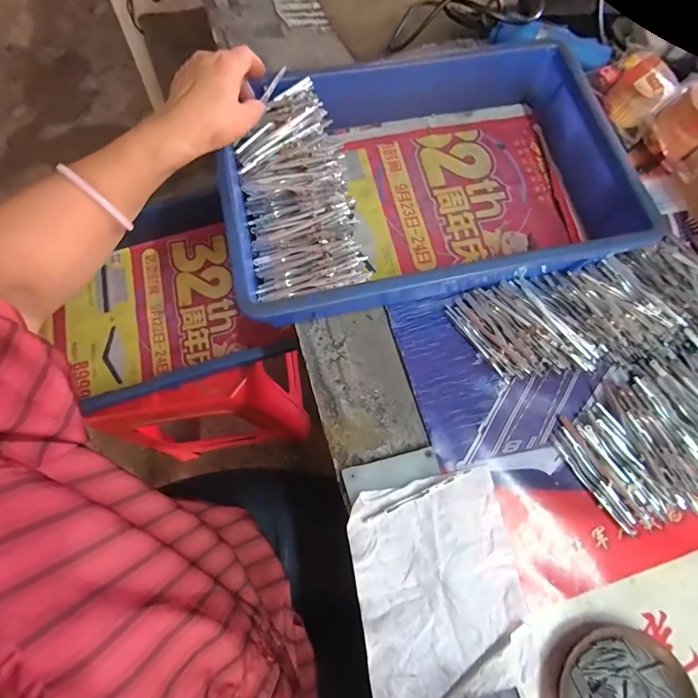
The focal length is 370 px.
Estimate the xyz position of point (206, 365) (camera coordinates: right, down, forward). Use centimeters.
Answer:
(-19.3, 2.3, 49.4)

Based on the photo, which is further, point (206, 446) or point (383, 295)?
point (206, 446)

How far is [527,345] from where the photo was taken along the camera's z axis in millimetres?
401

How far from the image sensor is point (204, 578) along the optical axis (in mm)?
272

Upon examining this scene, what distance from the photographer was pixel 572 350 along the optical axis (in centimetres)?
39.4

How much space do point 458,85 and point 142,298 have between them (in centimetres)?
55.7

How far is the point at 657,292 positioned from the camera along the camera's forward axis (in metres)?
0.413

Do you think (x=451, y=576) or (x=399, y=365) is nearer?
(x=451, y=576)

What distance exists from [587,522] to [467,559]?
0.130m

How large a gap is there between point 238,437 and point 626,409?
2.482 feet

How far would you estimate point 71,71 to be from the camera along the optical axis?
4.753 feet

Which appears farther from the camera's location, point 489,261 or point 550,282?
point 550,282

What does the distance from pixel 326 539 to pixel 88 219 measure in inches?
17.70

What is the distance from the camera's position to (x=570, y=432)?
381 mm

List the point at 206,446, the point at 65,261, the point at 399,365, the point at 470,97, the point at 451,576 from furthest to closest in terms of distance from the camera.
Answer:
the point at 206,446
the point at 470,97
the point at 399,365
the point at 451,576
the point at 65,261

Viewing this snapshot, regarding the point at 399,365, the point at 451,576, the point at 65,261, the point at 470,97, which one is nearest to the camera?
the point at 65,261

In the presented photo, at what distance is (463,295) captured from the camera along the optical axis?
42.2 cm

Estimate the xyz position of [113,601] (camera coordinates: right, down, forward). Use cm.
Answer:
(-12.6, 13.5, 19.6)

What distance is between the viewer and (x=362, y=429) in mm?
378

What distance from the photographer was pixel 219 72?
0.328 m

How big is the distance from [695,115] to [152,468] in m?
1.261

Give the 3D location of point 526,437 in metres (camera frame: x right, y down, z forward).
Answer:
(0.185, 0.093, 0.383)

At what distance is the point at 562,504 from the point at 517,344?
0.166 m
